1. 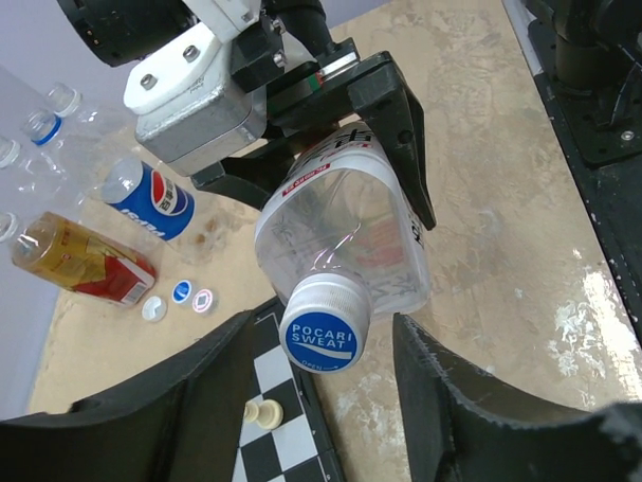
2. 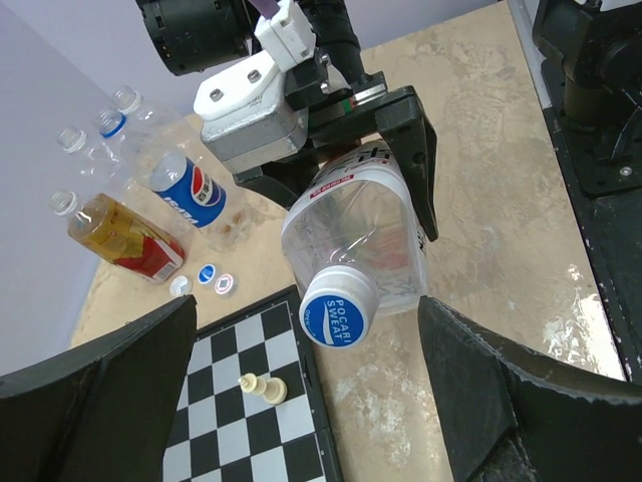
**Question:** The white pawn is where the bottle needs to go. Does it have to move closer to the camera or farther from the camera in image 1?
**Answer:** farther

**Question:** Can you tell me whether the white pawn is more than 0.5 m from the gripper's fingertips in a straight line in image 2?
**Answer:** no

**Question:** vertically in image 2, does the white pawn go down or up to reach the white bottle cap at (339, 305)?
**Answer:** up

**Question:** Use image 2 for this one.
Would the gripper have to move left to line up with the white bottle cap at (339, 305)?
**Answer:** no

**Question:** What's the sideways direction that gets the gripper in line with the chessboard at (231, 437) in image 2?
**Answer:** left

